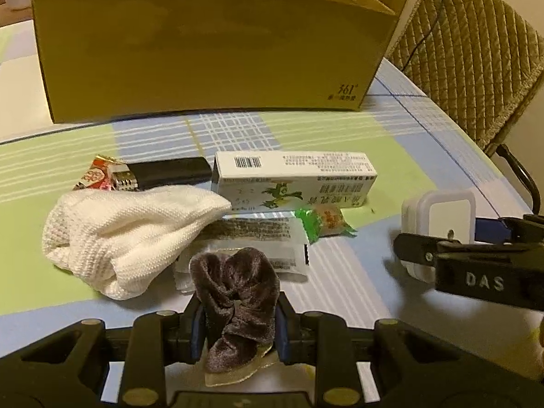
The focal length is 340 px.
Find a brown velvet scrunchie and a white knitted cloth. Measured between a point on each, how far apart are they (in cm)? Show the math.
Brown velvet scrunchie: at (237, 287), depth ≈ 13.5 cm
White knitted cloth: at (131, 232), depth ≈ 17.0 cm
Difference across the image ≈ 5.8 cm
Depth difference = 17.0 - 13.5 = 3.5 cm
Distance = √(difference across the image² + depth difference²) = √(5.8² + 3.5²) = 6.8 cm
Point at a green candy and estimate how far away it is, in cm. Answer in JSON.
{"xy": [326, 220], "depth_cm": 24.5}
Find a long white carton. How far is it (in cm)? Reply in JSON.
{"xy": [297, 181], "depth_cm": 24.2}
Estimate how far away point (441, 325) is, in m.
0.221
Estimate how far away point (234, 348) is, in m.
0.126
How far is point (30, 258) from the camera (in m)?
0.200
